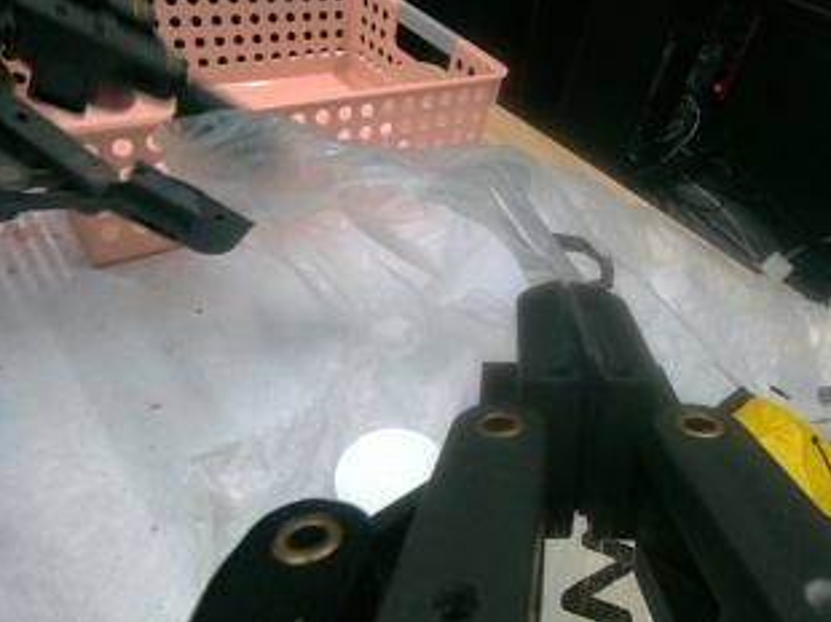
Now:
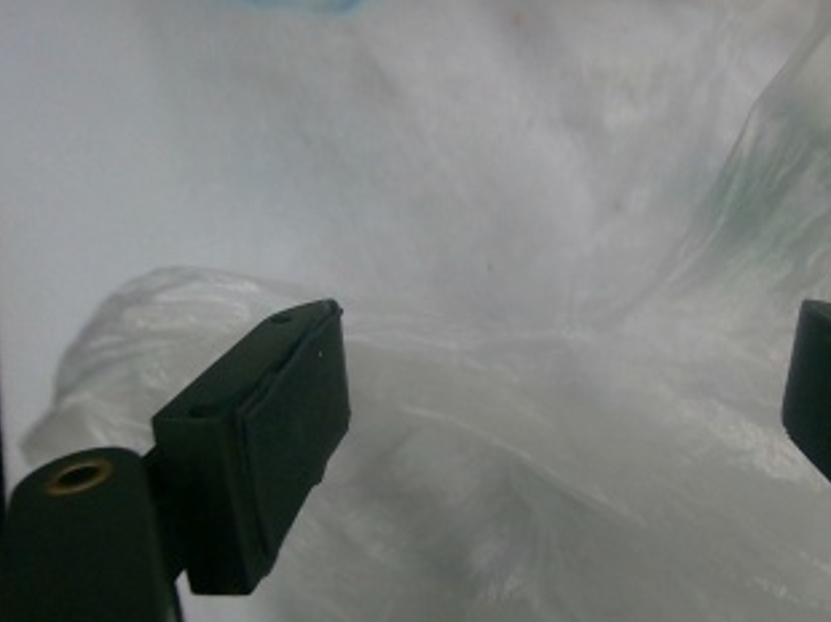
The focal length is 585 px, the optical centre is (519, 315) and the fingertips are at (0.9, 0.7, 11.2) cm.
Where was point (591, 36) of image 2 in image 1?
[237, 398]
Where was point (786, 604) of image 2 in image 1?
out of view
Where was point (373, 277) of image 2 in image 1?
out of view
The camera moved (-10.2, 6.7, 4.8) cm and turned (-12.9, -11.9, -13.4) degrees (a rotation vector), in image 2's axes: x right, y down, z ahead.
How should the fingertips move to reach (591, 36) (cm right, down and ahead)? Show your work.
Same point in image 1: (237, 398)
Lens distortion: small
Without the rotation = (237, 398) rotated by (12.9, 11.9, 13.4) degrees = (378, 216)
Parallax in x = 378 − 591 = -213 px
Pixels from centre = 378 − 519 = -141 px
Depth = (focal length × move right − pixels from centre × move ahead) ÷ parallax = (585 × (-10.2) − (-141) × 4.8) ÷ (-213) = (-5967 − (-676.8)) ÷ (-213) = -5290.2 ÷ (-213) = 24.8 cm
Right of the camera = (x − centre x) × depth ÷ focal length = (591 − 519) × 24.8 ÷ 585 = 3.1 cm
Down from the camera = (y − centre y) × depth ÷ focal length = (36 − 315) × 24.8 ÷ 585 = -11.8 cm
From the fingertips = (right, down, depth) − fingertips = (3.1, -11.8, 24.8) − (0.9, 0.7, 11.2) = (2.2, -12.5, 13.6) cm
Between the fingers? no
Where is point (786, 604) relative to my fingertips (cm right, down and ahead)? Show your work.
Same point in image 1: out of view, so can't triangulate
Estimated depth ≈ 14.0 cm
Right of the camera = (x − centre x) × depth ÷ focal length = (786 − 519) × 14.0 ÷ 585 = 6.4 cm
Down from the camera = (y − centre y) × depth ÷ focal length = (604 − 315) × 14.0 ÷ 585 = 6.9 cm
From the fingertips = (right, down, depth) − fingertips = (6.4, 6.9, 14.0) − (0.9, 0.7, 11.2) = (5.5, 6.2, 2.8) cm
Between the fingers? no
